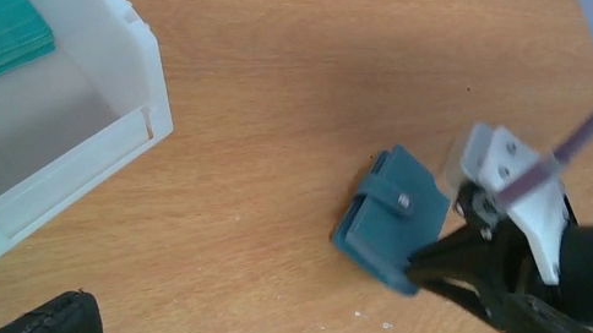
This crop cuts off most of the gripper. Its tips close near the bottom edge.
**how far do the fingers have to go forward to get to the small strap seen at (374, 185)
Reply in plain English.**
In the pointing direction, the distance still to close between the jaws and the small strap seen at (374, 185) is 24.7 cm.

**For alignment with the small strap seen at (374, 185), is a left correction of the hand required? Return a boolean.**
false

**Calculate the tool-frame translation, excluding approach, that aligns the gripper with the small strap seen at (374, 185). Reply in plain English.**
Aligning the claw with the small strap seen at (374, 185) in the gripper's own frame takes 5.6 cm right and 11.1 cm down.

